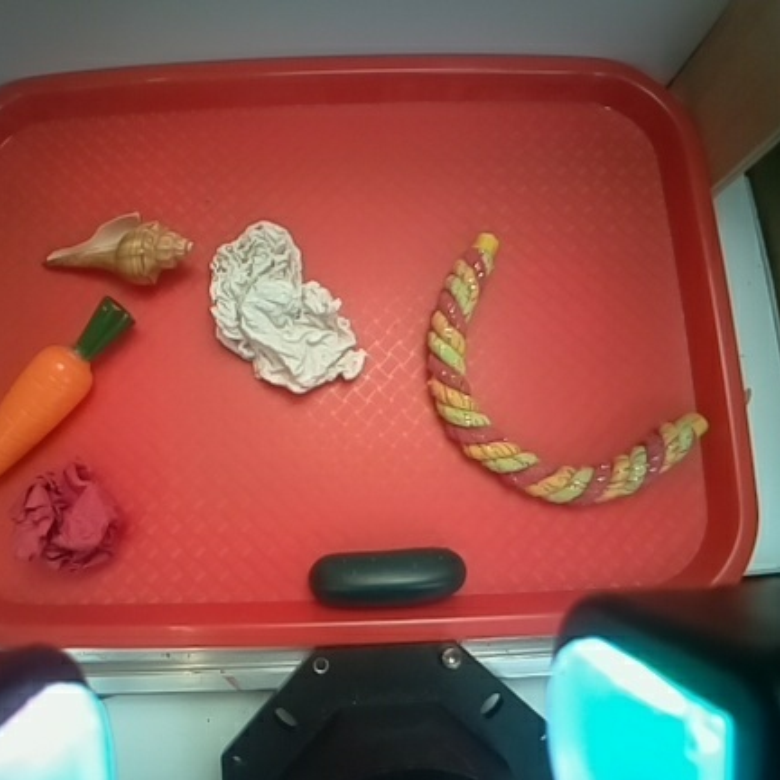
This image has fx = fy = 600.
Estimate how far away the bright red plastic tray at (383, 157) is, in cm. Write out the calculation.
Physical span ≈ 29.3 cm
Edge pixels: (321, 60), (338, 641)
Span in pixels = √((338 − 321)² + (641 − 60)²) = 581 px
Depth = focal length × physical span ÷ span in pixels = 600 × 29.3 ÷ 581 = 30.3 cm
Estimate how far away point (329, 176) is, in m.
0.307
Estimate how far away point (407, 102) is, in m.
0.314
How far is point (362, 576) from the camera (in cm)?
27.0
